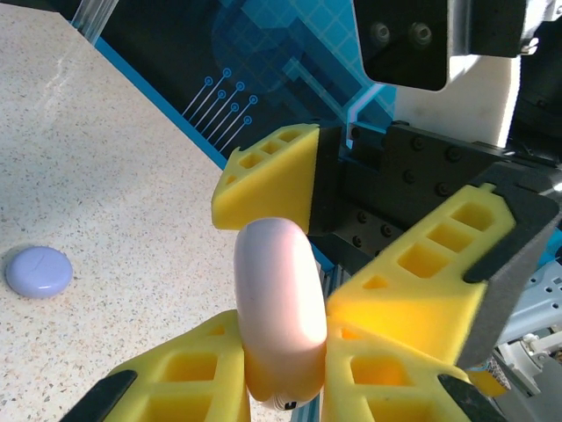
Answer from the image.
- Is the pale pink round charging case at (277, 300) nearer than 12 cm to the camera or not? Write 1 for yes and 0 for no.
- 1
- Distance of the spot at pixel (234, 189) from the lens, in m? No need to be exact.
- 0.14 m.
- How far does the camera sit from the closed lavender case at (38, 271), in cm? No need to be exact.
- 29 cm.
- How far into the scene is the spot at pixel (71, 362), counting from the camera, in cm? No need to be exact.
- 29 cm.
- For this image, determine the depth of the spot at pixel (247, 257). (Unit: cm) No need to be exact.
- 8 cm.
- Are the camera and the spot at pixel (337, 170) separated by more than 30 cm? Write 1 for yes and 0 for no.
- 0
